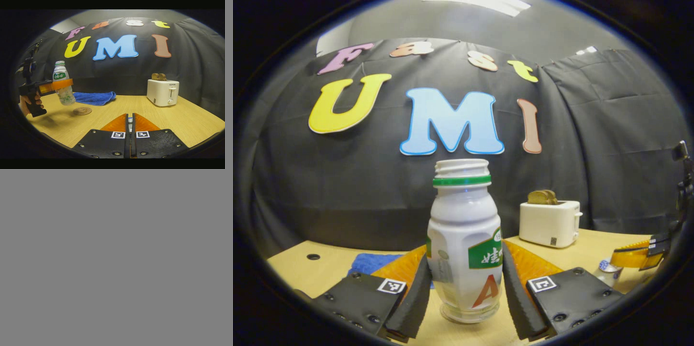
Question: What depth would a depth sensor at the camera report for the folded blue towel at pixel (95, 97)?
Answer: Close to 52.0 centimeters.

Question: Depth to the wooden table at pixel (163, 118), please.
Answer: Approximately 21.2 centimeters.

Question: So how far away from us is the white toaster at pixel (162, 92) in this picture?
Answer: I'd estimate 30.3 centimeters.

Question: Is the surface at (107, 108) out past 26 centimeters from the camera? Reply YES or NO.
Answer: YES

